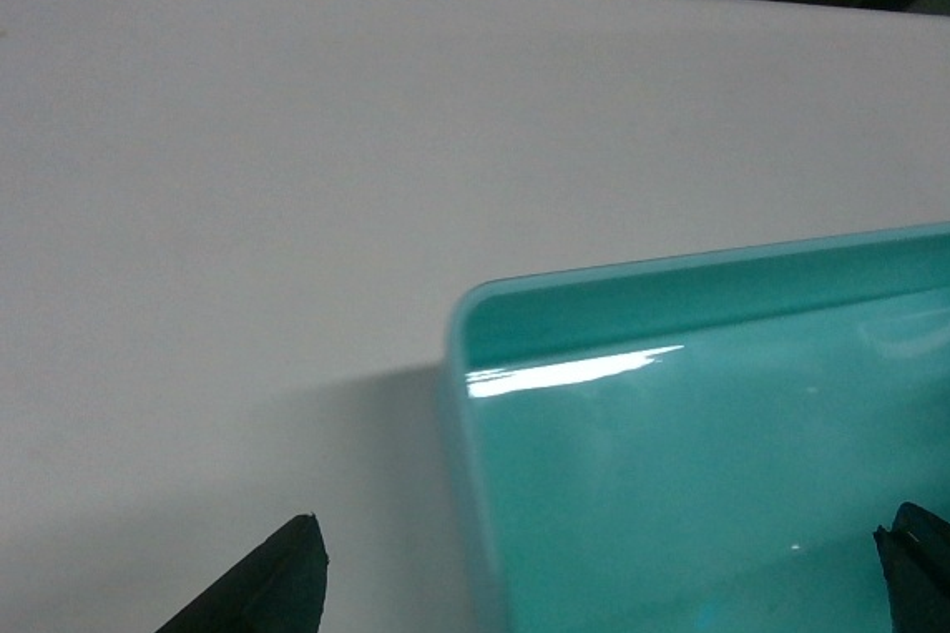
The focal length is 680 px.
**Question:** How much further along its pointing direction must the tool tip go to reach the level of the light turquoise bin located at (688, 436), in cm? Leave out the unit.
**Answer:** 17.2

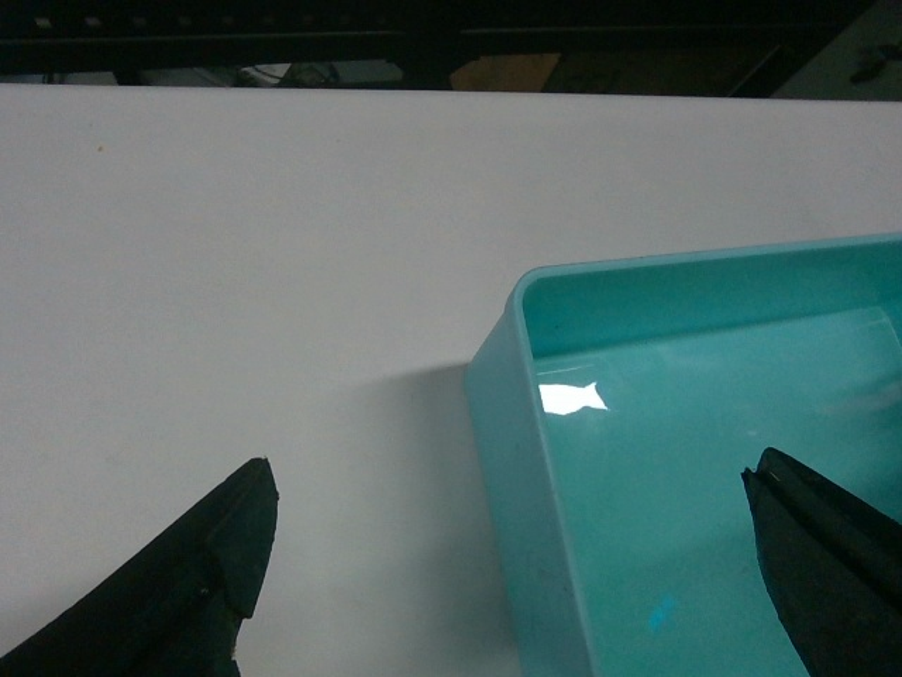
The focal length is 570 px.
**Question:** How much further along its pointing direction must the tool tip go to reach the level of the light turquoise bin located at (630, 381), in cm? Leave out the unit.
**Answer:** 18.6

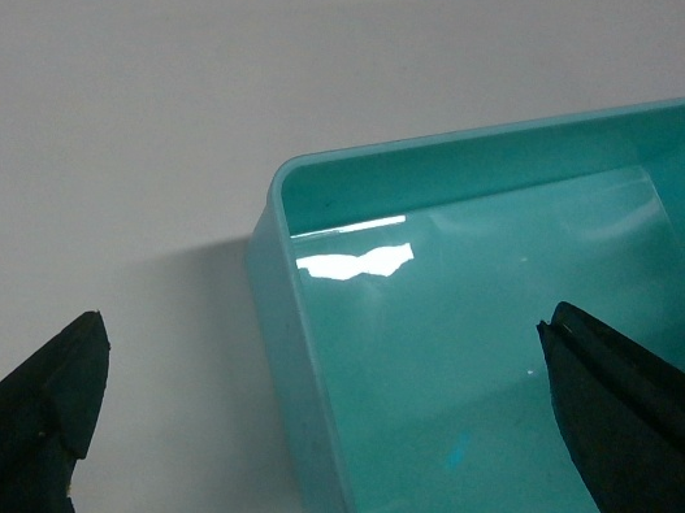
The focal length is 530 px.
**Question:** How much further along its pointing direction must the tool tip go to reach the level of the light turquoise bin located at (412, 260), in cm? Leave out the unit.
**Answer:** 17.5

